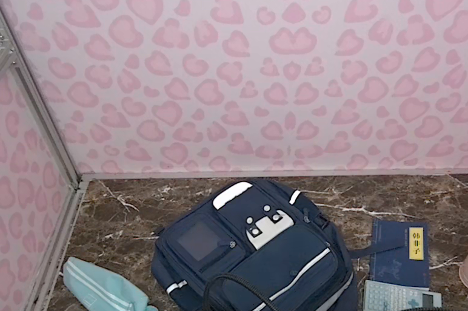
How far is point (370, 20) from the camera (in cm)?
95.1
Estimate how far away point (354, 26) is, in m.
0.96
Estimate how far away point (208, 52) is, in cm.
99.9
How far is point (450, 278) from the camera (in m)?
1.02
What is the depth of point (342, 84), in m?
1.07
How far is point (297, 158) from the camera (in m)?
1.24
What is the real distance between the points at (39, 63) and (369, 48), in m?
0.73
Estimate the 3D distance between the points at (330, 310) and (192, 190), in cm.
50.3
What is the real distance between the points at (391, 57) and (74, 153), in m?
0.84
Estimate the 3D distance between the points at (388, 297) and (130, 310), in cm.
54.6
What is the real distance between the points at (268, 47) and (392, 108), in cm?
34.6
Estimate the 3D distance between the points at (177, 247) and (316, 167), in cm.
46.3
